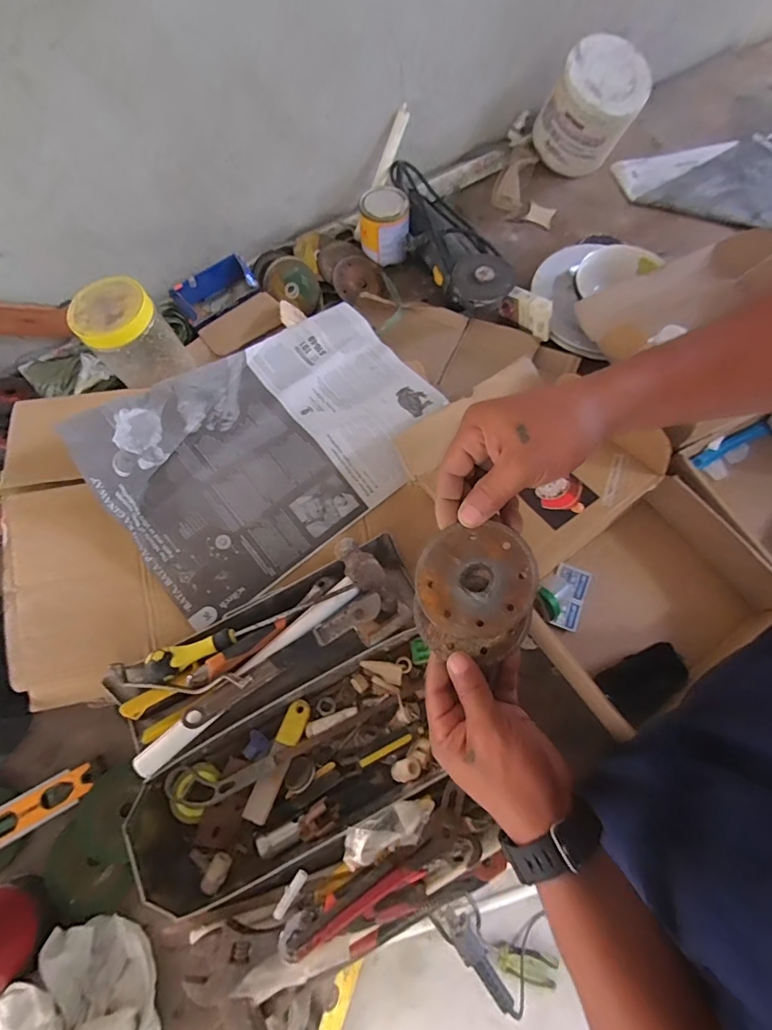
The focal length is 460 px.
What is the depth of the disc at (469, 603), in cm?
35.9
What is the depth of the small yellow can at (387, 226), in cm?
79.1
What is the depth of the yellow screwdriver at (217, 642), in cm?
51.7
